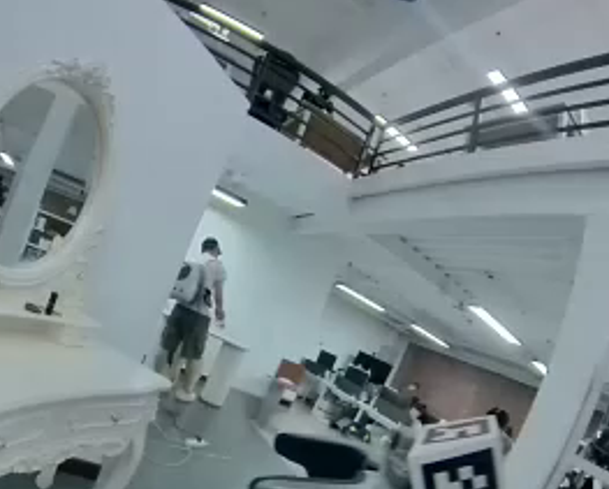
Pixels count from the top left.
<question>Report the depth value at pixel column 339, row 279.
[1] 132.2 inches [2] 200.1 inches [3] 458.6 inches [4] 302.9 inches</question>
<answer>2</answer>
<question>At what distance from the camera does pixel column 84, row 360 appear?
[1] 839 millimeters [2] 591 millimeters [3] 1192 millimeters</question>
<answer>1</answer>
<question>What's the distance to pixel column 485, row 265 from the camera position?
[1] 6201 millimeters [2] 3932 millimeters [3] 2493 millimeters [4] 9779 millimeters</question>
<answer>2</answer>
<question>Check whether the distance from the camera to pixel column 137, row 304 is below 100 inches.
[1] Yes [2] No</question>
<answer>1</answer>
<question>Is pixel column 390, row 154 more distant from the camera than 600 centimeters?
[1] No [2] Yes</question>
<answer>1</answer>
